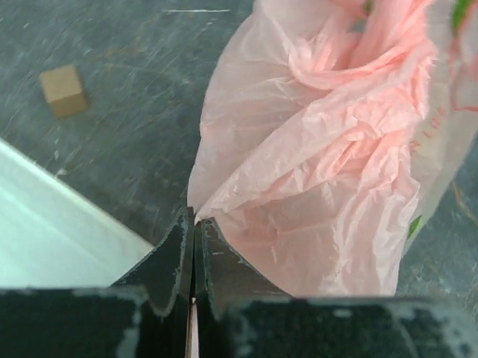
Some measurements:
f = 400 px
Q1. To drag the brown cube located at 62,88 away from the centre of the photo, which way should it be pulled, left or right? Format: JSON
A1. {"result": "left"}

Q2. Suppose you trimmed away the right half of the picture. Would most of the brown cube located at 62,88 remain? Format: JSON
A2. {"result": "yes"}

